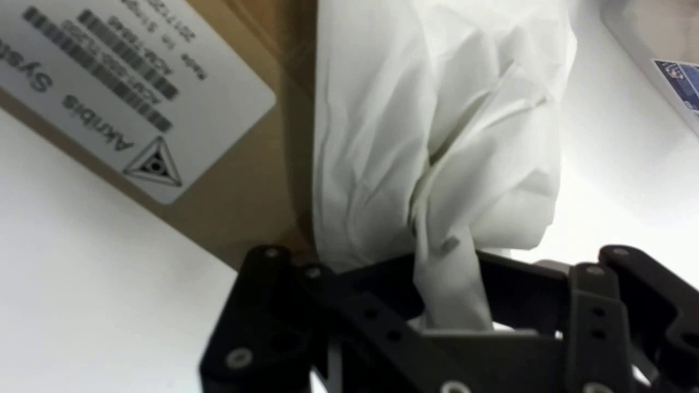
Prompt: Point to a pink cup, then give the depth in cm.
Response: Not visible.

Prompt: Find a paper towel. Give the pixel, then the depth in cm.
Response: [464, 153], 12.8 cm

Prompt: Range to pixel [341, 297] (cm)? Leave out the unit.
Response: 9.9

